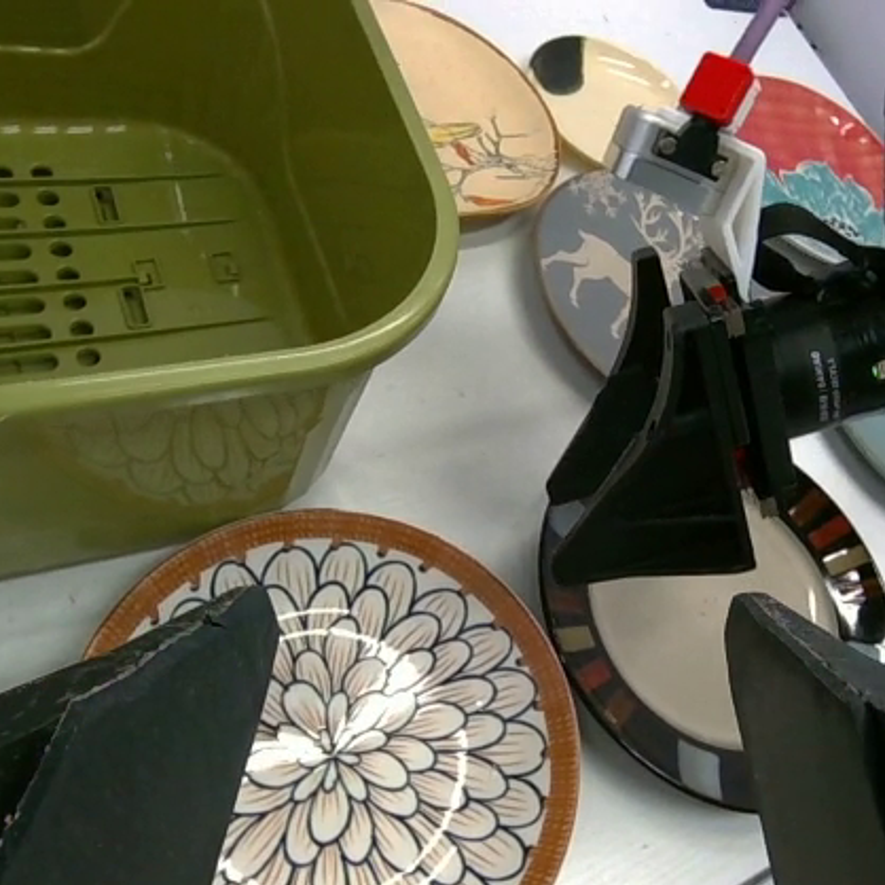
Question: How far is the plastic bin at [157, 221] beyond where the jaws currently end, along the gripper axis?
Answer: ~11.9 in

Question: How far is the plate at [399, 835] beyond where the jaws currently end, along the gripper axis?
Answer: ~1.4 in

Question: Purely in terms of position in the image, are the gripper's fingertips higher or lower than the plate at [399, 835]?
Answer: Higher

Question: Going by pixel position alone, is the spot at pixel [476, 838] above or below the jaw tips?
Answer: Below

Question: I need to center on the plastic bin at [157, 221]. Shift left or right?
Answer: Left

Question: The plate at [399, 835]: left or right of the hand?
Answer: Left

